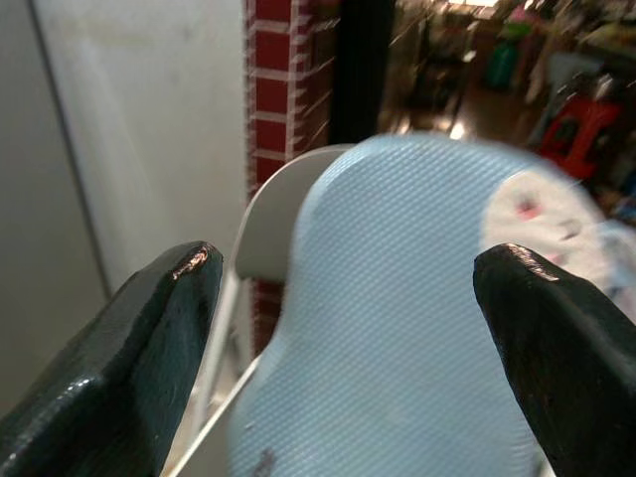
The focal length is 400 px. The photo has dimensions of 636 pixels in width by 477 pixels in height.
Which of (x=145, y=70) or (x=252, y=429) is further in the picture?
(x=145, y=70)

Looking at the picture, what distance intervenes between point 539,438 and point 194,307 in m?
0.073

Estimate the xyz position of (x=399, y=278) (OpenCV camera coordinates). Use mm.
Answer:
(86, 46, 408)

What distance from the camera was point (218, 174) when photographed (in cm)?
64.7

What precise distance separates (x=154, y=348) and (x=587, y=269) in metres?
0.416

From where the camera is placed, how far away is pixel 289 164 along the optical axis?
52.5 centimetres

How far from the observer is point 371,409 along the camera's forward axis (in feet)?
1.331

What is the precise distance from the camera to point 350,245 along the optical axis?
42.1 cm

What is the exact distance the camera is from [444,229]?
0.398 meters

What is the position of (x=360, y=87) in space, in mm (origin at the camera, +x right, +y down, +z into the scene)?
(90, -294, 810)

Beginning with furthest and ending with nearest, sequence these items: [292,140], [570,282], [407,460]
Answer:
[292,140], [407,460], [570,282]

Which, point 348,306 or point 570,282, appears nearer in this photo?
point 570,282

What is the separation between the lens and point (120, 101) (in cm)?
63.0

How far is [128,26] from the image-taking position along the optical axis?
0.566m

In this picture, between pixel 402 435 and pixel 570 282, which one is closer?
pixel 570 282

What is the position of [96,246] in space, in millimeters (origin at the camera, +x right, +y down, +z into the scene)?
(-425, 27, 777)

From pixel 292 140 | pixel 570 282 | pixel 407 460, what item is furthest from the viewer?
pixel 292 140

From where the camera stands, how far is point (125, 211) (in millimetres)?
752

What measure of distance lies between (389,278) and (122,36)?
0.511 m

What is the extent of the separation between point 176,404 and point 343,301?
1.156ft

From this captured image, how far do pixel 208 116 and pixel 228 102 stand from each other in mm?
43

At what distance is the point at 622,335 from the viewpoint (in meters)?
0.062

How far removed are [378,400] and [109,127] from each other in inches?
23.19
